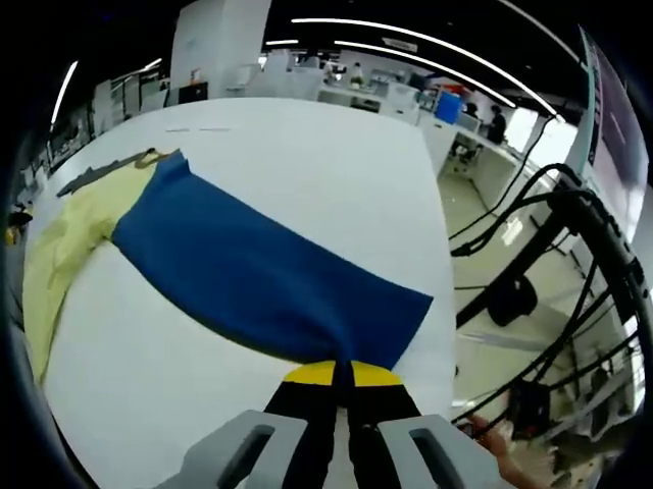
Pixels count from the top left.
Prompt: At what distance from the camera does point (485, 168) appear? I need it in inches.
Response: Approx. 87.9 in

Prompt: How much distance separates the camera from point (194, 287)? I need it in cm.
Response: Approx. 12.9 cm

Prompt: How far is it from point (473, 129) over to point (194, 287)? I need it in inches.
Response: Approx. 141.5 in

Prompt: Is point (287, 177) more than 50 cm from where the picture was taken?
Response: No

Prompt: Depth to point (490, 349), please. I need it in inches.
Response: Approx. 34.8 in

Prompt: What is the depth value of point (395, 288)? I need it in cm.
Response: Approx. 15.5 cm

